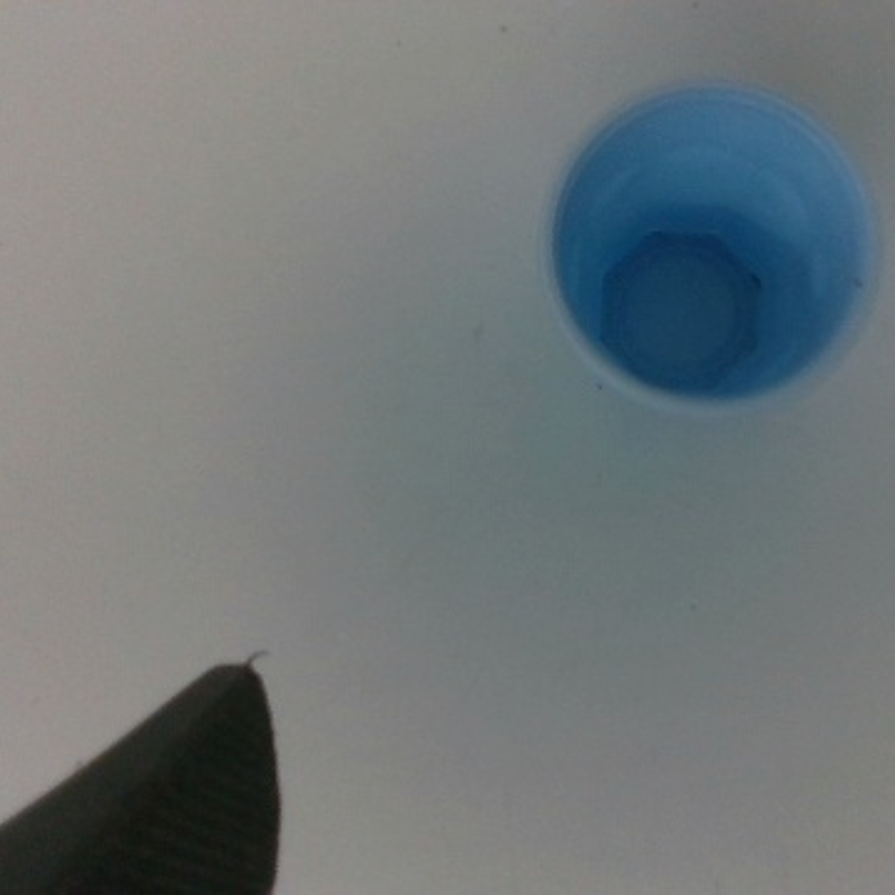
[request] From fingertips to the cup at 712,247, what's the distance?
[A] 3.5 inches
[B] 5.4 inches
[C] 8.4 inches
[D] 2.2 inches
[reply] [C] 8.4 inches
